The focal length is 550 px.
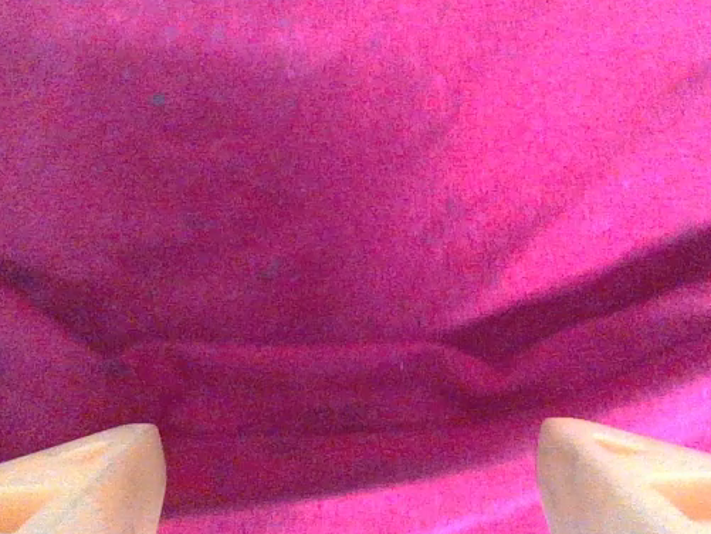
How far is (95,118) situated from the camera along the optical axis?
0.12m

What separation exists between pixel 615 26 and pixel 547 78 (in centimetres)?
2.8

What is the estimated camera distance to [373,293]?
0.454ft

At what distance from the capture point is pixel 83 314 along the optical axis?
125 mm

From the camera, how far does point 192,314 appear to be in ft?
0.42

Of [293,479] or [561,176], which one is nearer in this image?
[293,479]

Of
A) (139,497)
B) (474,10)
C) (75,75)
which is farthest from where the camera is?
(474,10)

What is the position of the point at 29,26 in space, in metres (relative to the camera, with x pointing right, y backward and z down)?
(-0.076, -0.122, -0.056)

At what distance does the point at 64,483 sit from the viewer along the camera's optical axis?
0.07 meters

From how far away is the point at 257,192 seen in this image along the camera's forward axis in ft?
0.44

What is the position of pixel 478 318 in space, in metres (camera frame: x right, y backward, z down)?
(0.032, -0.144, 0.013)

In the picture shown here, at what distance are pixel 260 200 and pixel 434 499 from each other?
8.3 centimetres

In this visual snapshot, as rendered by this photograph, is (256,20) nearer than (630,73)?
Yes

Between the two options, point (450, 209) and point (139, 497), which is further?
point (450, 209)

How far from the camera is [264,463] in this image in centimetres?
13.0

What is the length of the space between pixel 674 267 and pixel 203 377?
13.1 cm

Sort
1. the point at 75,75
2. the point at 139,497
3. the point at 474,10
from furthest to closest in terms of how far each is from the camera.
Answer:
the point at 474,10, the point at 75,75, the point at 139,497

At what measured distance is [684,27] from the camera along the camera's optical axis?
0.536 ft

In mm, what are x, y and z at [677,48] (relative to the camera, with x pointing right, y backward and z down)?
(96, -163, -65)

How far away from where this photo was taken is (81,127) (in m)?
0.12

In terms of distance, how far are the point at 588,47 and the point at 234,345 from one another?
0.418 feet

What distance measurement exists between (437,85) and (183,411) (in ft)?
0.34

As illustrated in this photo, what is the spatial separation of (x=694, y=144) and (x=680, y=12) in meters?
0.04
